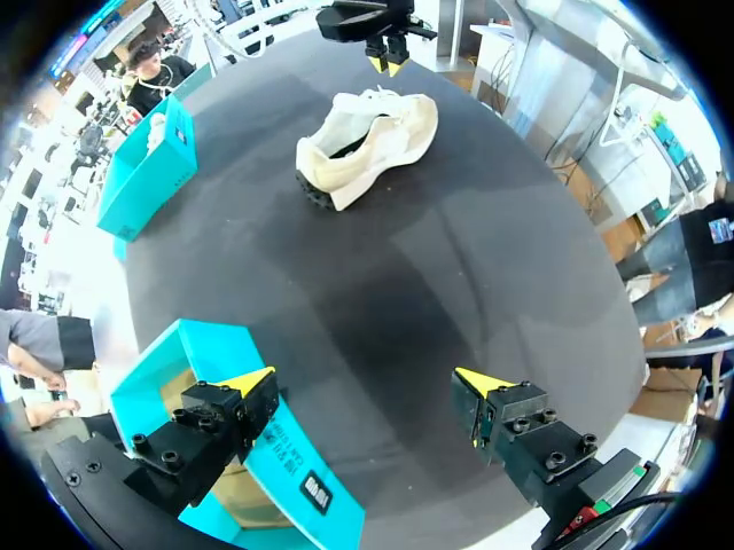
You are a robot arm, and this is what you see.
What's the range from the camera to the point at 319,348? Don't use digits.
thirteen inches
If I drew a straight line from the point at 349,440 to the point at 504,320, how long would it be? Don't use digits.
eleven inches
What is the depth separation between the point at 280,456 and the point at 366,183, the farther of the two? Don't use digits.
five inches
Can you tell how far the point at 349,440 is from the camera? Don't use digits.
twelve inches
